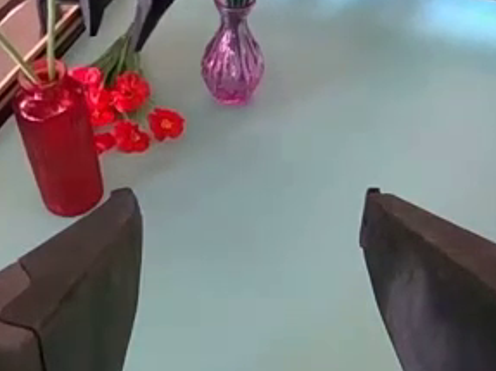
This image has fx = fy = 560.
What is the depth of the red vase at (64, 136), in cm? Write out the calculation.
Physical size ≈ 5.0 cm
Endpoints: (25, 147), (91, 129)
Apparent size = √((91 - 25)² + (147 - 129)²) = 68 px
Depth = focal length · physical size / apparent size = 560 · 5.0 / 68 = 41.2 cm
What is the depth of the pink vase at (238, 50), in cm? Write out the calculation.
Physical size ≈ 5.0 cm
Endpoints: (206, 50), (260, 50)
Apparent size = 260 - 206 = 54 px
Depth = focal length · physical size / apparent size = 560 · 5.0 / 54 = 51.9 cm
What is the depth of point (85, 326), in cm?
7.2
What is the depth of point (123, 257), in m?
0.09
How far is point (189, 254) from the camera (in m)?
0.43
